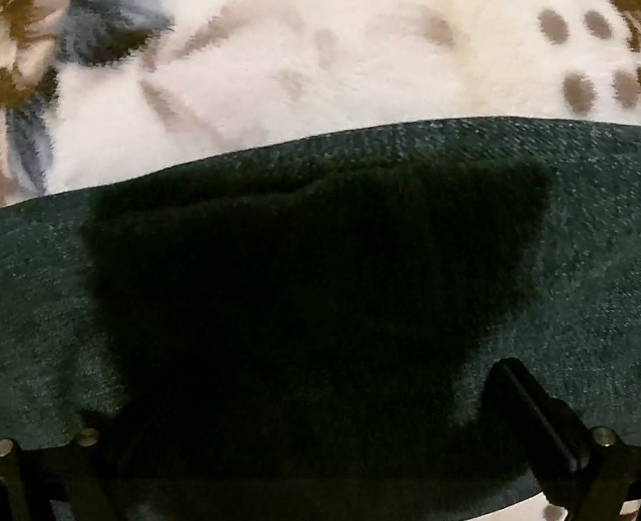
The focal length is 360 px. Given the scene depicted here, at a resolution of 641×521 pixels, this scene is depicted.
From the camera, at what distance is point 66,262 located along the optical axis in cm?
9.5

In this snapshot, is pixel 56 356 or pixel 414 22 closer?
pixel 414 22

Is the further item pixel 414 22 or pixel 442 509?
pixel 442 509

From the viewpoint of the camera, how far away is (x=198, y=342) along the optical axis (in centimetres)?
9.6

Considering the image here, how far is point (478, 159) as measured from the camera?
8.7 cm

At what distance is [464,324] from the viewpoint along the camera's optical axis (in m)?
0.093

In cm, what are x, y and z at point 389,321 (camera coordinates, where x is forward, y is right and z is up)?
(9.3, 1.9, -1.7)

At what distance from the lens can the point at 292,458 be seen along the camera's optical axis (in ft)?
0.330

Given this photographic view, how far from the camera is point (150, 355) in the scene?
0.097 m

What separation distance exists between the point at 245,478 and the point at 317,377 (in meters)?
0.050

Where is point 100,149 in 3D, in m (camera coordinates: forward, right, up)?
(0.086, -0.066, 0.032)

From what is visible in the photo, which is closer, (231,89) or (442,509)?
(231,89)

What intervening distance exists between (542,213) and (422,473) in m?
0.093

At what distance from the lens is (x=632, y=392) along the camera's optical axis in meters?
0.094

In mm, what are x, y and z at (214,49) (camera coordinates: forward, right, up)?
(79, -29, 56)

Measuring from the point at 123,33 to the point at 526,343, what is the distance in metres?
0.158

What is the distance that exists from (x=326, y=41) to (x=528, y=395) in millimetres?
109

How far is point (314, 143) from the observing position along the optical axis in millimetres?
87

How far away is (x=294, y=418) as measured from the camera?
3.87 inches

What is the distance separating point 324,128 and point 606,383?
0.134 metres
